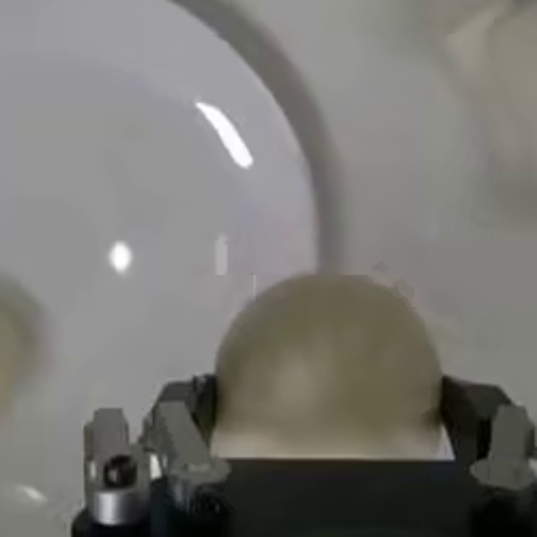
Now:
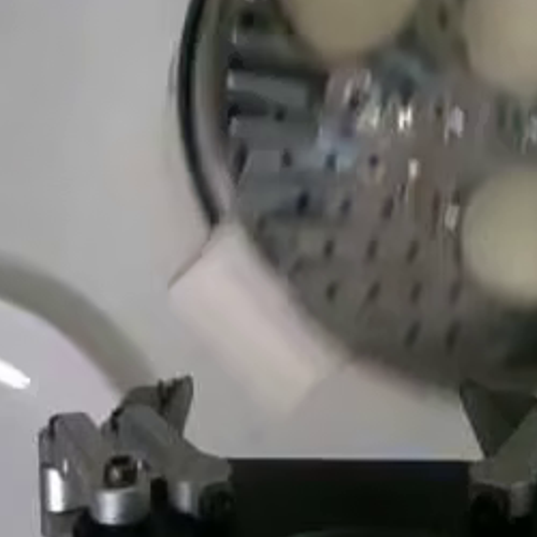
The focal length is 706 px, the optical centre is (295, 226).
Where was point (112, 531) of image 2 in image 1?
on the gripper
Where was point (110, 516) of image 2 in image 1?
on the gripper
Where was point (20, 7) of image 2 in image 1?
out of view
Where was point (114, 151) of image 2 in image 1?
out of view
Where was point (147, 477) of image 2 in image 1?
on the gripper
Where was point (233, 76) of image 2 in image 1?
out of view
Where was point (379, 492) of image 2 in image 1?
on the gripper
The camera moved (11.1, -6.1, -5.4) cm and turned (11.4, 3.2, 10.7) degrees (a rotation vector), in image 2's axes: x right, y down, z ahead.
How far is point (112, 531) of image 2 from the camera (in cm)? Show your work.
Match in image 1: it moves with the camera, so can't triangulate
Depth by eye ≈ 14.1 cm
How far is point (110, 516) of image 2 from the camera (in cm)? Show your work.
Match in image 1: it moves with the camera, so can't triangulate
Depth by eye ≈ 14.1 cm
